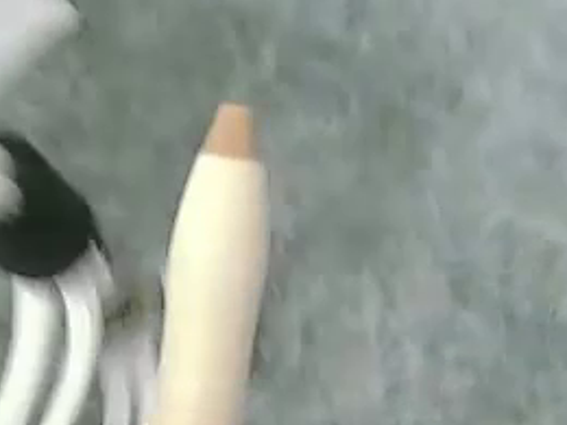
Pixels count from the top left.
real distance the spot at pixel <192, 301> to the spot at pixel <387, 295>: 0.147 m.
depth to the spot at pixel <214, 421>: 0.121 m.
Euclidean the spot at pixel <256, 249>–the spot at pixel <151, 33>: 0.195 m.
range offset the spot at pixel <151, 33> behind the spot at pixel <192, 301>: 0.183 m.
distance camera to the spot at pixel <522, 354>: 0.251 m.
